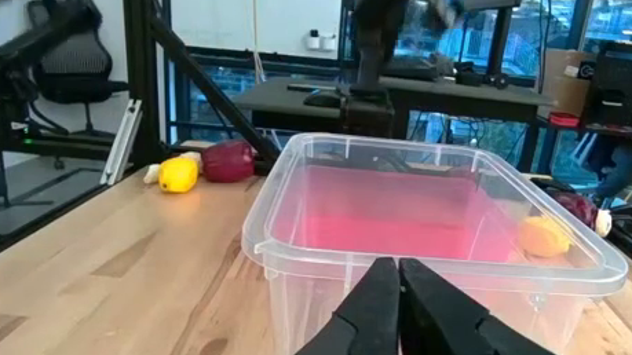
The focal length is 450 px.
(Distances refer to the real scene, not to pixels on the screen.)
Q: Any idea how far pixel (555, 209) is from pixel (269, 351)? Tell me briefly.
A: 0.235 m or so.
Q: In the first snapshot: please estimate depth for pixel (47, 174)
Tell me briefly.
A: It's roughly 3.062 m from the lens.
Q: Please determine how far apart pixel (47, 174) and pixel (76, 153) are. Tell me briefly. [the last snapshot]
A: ~2.602 m
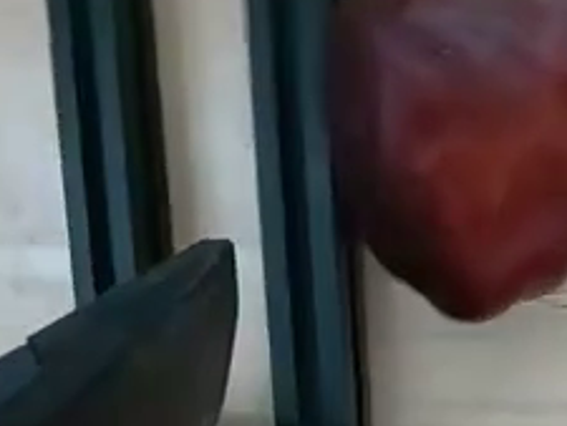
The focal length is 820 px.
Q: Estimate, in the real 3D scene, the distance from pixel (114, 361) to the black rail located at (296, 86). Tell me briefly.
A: They're about 0.139 m apart.
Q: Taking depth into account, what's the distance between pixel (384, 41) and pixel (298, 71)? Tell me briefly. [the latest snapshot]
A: roughly 0.041 m
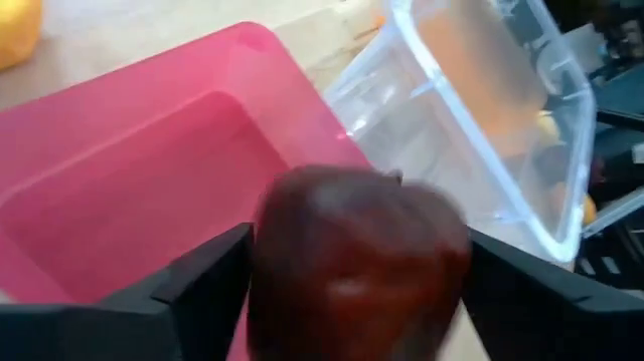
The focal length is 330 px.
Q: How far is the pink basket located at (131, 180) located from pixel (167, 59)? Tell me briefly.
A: Roughly 0.081 m.
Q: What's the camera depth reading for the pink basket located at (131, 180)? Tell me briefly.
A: That's 0.207 m.
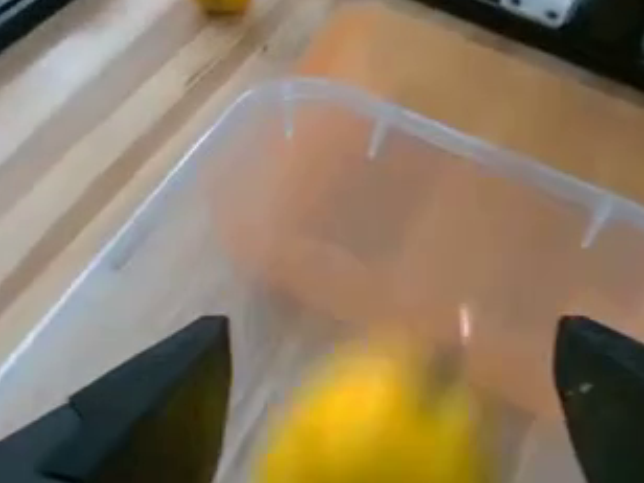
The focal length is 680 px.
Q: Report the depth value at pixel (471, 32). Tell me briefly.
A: It's about 0.526 m away.
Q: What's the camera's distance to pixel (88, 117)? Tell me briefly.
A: It's roughly 0.434 m from the lens.
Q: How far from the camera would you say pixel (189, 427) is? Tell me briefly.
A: About 0.085 m from the camera.
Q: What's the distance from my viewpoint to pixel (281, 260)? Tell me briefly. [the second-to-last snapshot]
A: Roughly 0.079 m from the viewpoint.
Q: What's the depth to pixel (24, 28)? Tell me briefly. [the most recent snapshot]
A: Estimated at 0.471 m.
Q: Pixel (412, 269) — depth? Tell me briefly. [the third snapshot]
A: Looks like 0.074 m.
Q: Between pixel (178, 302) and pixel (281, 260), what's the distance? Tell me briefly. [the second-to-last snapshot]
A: I'd say 0.025 m.
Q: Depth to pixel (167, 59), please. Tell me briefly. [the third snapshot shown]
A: The camera is 0.181 m from pixel (167, 59).
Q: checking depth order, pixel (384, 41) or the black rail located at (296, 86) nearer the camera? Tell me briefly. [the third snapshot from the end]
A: Pixel (384, 41), it seems.
